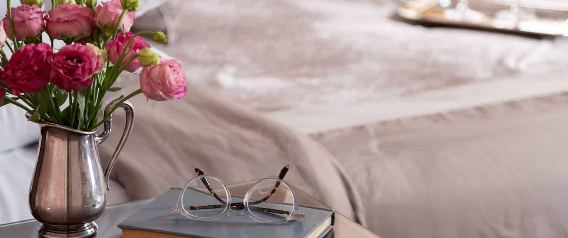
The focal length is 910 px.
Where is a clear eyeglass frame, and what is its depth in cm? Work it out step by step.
Location: (240, 205)
Edge pixels: (177, 200), (296, 203)
Size in pixels = sqrt((296 - 177)^2 + (203 - 200)^2) = 119 px
Actual size ≈ 13.6 cm
Distance from the camera = focal length * actual size / size in pixels = 910 * 13.6 / 119 = 104.0 cm
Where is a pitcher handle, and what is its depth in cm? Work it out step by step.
Location: (124, 134)
Edge pixels: (107, 189), (124, 102)
Size in pixels = sqrt((124 - 107)^2 + (189 - 102)^2) = 89 px
Actual size ≈ 10.1 cm
Distance from the camera = focal length * actual size / size in pixels = 910 * 10.1 / 89 = 103.3 cm
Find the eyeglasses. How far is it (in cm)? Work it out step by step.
Location: (242, 205)
Edge pixels: (178, 198), (296, 201)
Size in pixels = sqrt((296 - 178)^2 + (201 - 198)^2) = 118 px
Actual size ≈ 13.7 cm
Distance from the camera = focal length * actual size / size in pixels = 910 * 13.7 / 118 = 105.7 cm
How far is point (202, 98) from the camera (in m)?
1.58
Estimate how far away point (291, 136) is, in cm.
144.5
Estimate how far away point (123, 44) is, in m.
0.96
